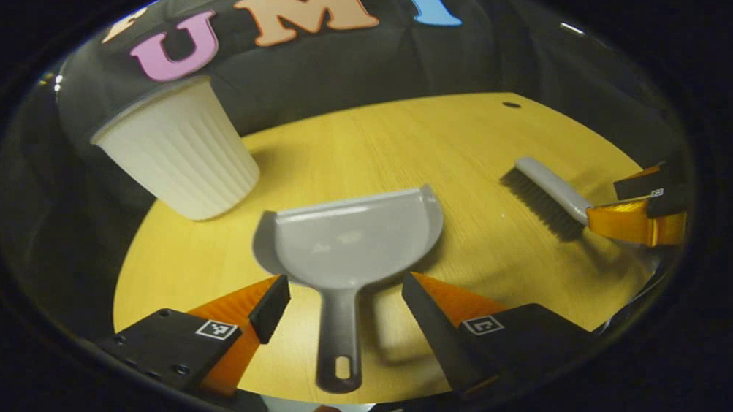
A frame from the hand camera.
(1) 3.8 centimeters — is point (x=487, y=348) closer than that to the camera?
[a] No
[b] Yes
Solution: a
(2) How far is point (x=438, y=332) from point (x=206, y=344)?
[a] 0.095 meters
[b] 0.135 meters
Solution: a
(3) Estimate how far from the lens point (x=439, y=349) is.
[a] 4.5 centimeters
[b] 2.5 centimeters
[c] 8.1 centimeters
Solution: c
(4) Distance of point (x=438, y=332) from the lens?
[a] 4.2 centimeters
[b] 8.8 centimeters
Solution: b
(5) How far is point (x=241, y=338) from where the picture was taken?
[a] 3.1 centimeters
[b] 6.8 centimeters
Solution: b
